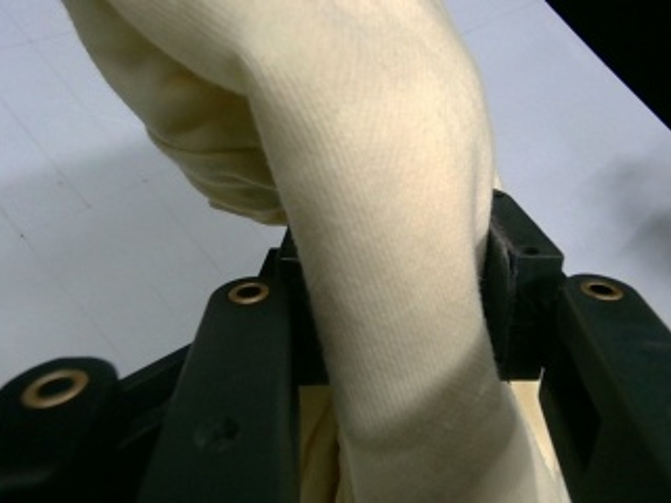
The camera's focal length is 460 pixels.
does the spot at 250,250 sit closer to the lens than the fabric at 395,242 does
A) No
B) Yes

A)

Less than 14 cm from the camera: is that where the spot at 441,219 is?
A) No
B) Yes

B)

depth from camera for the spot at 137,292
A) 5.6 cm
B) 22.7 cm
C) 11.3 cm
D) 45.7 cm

B)

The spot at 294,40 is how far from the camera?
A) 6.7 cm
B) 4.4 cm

A)

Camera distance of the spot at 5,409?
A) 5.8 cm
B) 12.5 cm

A)

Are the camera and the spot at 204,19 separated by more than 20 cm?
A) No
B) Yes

A)

